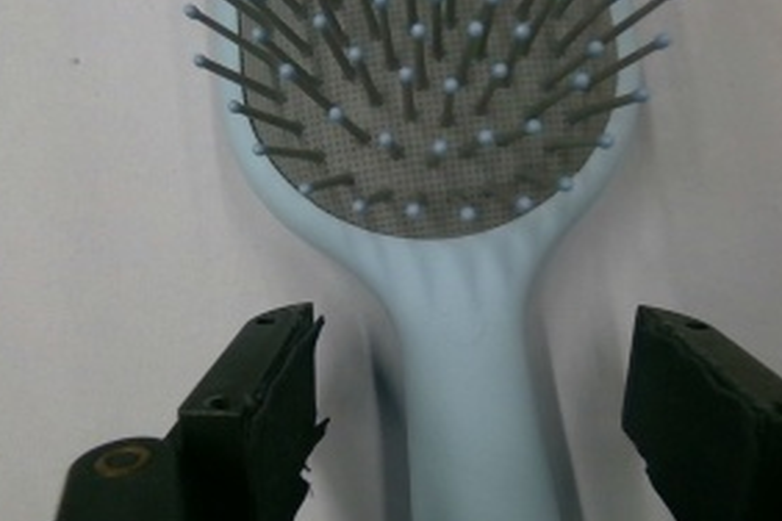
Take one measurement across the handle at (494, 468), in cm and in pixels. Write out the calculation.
Actual span: about 1.9 cm
Edges: (411, 475), (546, 465)
Span in the image = sqrt((546 - 411)^2 + (475 - 465)^2) = 135 px
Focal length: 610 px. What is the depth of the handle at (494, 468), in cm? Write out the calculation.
Depth = focal length * actual span / span in the image = 610 * 1.9 / 135 = 8.6 cm
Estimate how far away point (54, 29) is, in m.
0.120
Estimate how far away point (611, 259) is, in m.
0.115
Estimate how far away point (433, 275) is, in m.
0.085
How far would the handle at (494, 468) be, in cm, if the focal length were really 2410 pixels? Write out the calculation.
Depth = focal length * actual span / span in the image = 2410 * 1.9 / 135 = 33.9 cm
